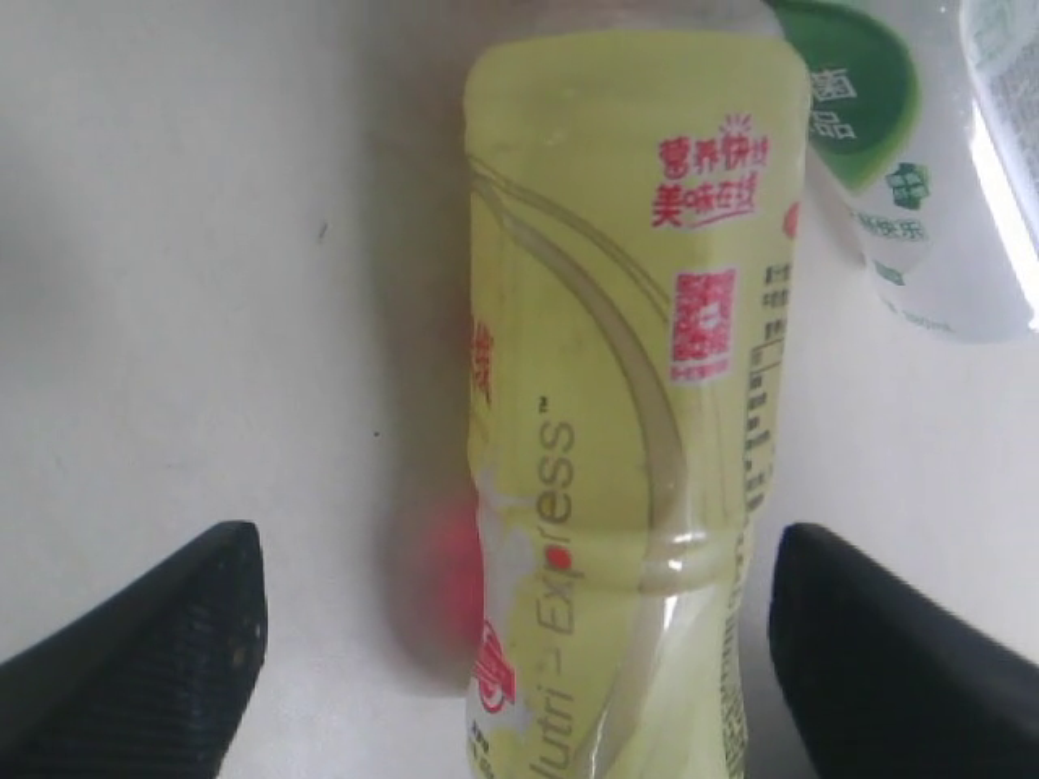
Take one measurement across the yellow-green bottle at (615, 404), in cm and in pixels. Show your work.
Actual size: about 5.9 cm
Opposite edges: (469, 404), (776, 404)
Size in pixels = 776 - 469 = 307 px
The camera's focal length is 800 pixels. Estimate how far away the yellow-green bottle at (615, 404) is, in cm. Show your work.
Distance from the camera = focal length * actual size / size in pixels = 800 * 5.9 / 307 = 15.4 cm
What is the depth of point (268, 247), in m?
0.16
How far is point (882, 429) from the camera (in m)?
0.30
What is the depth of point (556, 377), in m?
0.14
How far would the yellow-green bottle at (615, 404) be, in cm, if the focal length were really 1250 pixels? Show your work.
Distance from the camera = focal length * actual size / size in pixels = 1250 * 5.9 / 307 = 24.0 cm
